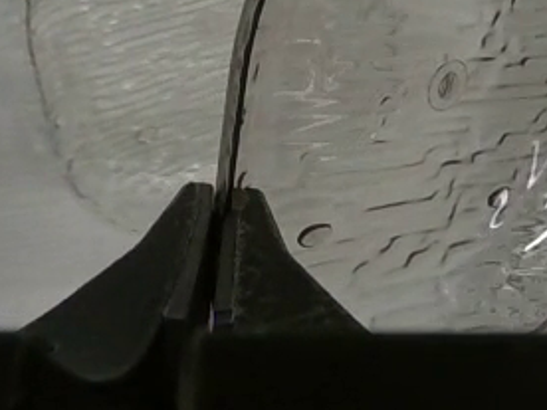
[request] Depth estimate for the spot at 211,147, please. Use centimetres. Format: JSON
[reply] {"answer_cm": 30.0}
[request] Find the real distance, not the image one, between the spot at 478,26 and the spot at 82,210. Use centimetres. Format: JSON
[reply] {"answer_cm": 16.5}
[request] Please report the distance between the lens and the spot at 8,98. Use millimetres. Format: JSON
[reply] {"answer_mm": 249}
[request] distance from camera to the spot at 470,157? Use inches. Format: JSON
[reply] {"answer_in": 7.4}
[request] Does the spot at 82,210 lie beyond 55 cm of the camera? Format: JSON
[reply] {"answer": false}
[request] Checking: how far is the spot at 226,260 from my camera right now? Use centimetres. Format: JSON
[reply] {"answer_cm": 10.4}
